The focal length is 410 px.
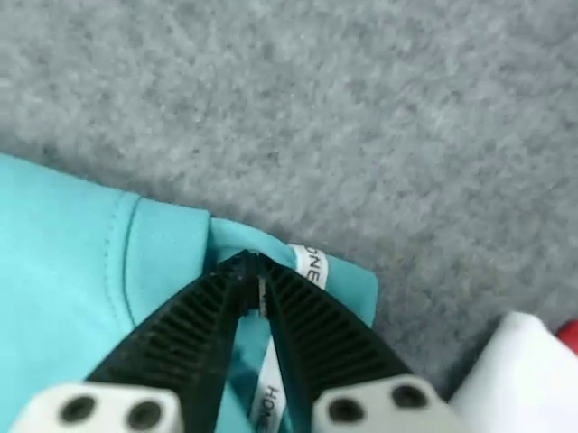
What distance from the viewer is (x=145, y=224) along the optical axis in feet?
0.336

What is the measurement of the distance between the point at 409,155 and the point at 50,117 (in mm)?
95

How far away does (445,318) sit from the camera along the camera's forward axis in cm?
13.1

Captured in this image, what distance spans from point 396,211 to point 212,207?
5.3 cm

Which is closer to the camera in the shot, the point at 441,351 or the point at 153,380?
the point at 153,380

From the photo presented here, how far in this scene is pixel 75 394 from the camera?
2.92 inches

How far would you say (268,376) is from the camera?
0.118 m

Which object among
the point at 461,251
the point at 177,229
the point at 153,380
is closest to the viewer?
the point at 153,380

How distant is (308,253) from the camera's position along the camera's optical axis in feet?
0.370

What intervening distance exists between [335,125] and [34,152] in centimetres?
7.9

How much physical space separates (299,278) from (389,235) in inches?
1.23

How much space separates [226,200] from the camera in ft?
0.375

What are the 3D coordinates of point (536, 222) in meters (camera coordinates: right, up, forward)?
(0.075, -0.003, 0.123)

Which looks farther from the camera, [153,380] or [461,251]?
[461,251]

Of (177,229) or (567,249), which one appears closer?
(177,229)

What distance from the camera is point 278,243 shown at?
0.370ft

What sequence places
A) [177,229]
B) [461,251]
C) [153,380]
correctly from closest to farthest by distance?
[153,380]
[177,229]
[461,251]

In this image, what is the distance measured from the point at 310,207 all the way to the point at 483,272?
5.9 cm

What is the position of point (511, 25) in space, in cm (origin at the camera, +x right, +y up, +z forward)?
(5.8, 4.7, 10.4)

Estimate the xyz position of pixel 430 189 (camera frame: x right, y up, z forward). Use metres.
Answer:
(0.042, 0.006, 0.117)

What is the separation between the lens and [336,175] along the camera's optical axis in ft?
0.374

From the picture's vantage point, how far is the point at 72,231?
101mm

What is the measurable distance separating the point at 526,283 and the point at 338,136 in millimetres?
77
